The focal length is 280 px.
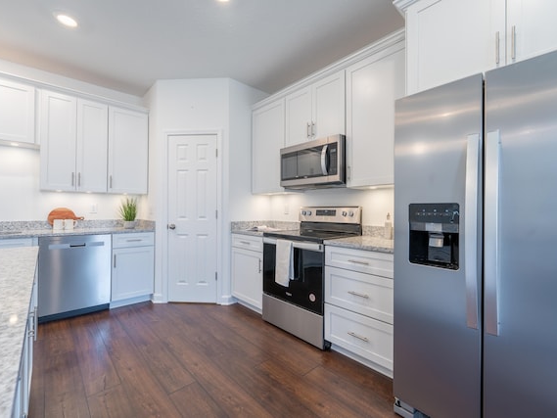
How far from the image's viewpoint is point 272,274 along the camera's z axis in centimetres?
279

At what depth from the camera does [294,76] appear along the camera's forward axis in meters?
3.46

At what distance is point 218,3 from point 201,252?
250cm

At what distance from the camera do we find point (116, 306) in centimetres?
322

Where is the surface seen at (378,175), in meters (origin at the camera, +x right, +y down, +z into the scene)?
(0.80, -0.27, 2.30)

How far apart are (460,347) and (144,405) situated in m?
1.76

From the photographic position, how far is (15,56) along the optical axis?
287cm

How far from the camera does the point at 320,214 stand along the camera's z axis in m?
3.02

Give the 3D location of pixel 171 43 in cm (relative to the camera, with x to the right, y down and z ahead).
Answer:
(-104, -161, 269)

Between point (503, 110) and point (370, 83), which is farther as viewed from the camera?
point (370, 83)

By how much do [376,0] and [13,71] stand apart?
3.78 m

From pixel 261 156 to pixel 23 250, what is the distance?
2402 mm

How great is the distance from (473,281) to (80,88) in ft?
14.4

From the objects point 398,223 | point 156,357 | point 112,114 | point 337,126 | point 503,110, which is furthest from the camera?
point 112,114

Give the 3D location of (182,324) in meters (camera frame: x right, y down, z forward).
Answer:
(-0.96, 1.15, 2.77)

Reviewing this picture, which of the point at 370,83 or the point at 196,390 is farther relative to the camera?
the point at 370,83

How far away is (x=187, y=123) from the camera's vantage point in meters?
3.43

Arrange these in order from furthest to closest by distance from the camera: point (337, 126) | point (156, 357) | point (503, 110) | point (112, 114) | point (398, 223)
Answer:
1. point (112, 114)
2. point (337, 126)
3. point (156, 357)
4. point (398, 223)
5. point (503, 110)

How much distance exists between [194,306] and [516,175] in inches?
123

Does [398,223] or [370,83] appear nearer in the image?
[398,223]

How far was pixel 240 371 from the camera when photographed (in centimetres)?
200

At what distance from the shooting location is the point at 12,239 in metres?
2.53

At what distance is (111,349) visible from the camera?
2.25m
